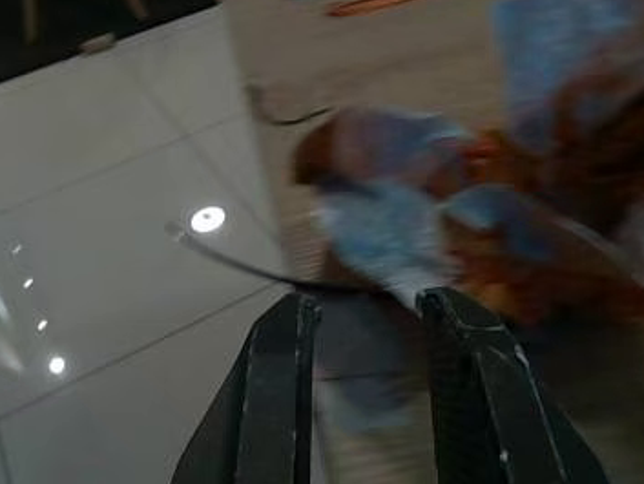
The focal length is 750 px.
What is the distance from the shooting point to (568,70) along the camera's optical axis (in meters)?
0.251

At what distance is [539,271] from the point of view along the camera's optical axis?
0.226 metres

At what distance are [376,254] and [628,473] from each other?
3.78 inches

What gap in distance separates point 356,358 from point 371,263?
0.038 meters

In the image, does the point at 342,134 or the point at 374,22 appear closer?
the point at 342,134

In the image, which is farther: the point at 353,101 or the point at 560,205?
the point at 353,101

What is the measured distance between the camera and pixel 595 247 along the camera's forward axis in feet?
0.689

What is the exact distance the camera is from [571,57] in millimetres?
251

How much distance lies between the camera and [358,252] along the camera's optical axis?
0.793 ft

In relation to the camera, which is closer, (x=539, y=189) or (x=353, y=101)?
(x=539, y=189)

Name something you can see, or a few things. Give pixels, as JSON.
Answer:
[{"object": "wrapper", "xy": [529, 183]}]

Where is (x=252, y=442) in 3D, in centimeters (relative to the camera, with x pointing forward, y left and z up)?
(7.5, 0.7, -2.0)

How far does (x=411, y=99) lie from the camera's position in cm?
37.6

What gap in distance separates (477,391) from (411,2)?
1.380 feet

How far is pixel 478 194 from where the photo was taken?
0.227 m

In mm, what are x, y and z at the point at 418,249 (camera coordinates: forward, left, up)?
(237, -31, -2)

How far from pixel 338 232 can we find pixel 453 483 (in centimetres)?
16.2

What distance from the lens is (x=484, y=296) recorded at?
224 mm
